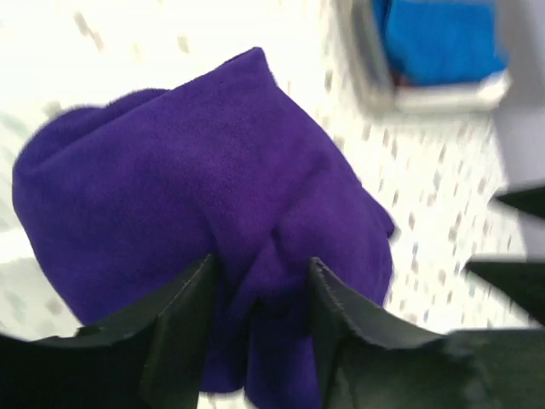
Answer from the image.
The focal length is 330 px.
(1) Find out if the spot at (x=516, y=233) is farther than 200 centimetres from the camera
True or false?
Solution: False.
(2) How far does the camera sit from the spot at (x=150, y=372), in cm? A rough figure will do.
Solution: That's 7 centimetres.
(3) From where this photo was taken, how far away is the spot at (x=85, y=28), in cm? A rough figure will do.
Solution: Close to 38 centimetres.
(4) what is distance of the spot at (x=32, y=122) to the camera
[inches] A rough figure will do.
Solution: Estimated at 14 inches.
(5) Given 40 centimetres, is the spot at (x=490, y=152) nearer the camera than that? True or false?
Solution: False.
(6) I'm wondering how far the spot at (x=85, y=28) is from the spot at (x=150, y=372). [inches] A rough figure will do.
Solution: I'd say 17 inches.
